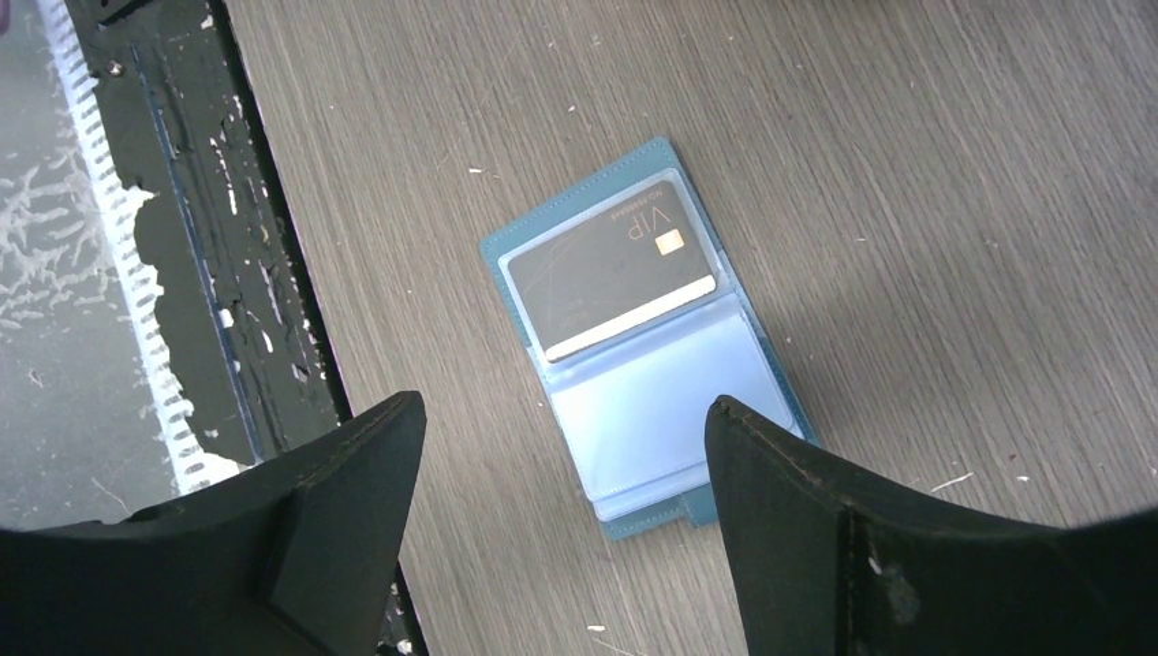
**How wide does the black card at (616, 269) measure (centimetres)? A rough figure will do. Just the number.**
5

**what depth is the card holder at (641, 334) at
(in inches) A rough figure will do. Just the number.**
10

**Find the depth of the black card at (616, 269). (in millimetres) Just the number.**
267

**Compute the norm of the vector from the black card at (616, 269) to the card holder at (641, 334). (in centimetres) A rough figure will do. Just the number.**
3

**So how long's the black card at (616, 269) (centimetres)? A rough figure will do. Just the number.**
9

